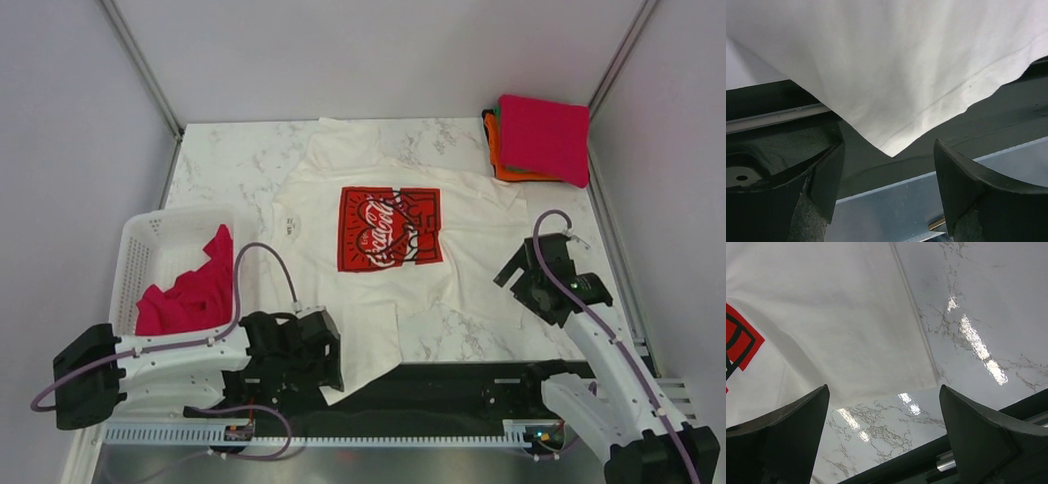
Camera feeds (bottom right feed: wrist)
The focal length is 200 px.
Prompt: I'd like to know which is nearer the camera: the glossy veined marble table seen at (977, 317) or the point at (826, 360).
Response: glossy veined marble table seen at (977, 317)

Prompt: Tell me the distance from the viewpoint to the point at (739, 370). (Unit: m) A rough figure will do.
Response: 0.28

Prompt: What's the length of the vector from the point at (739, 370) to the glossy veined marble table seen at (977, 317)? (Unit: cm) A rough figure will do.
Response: 32

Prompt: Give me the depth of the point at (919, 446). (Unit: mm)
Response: 262

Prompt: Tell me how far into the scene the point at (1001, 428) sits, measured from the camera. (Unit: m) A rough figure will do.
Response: 0.07

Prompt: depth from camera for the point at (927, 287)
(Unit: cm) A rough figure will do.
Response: 20

